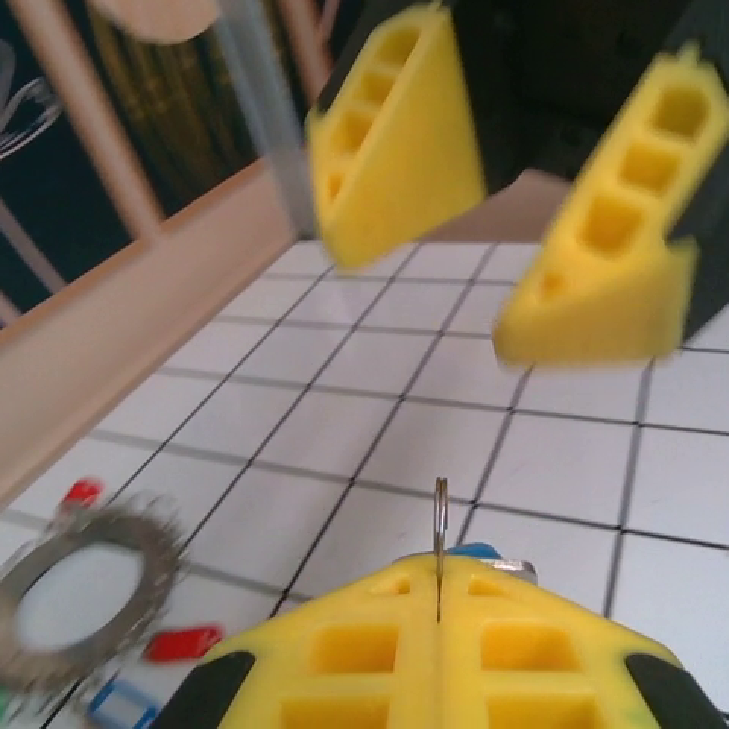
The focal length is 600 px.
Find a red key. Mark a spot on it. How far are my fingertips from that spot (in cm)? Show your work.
Where the fingertips would meet: pixel (440, 586), depth ≈ 9.4 cm
Red key: pixel (186, 644), depth ≈ 37.5 cm
Ahead = object depth - fingertip depth = 37.5 - 9.4 = 28.1 cm
Right of the fingertips ≈ -15.6 cm
Down from the fingertips ≈ 14.0 cm
Total distance = √(ahead² + right² + down²) = √(28.1² + (-15.6)² + 14.0²) = 35.1 cm
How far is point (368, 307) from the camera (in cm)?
67.4
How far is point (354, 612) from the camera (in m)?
0.073
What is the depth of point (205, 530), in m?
0.452
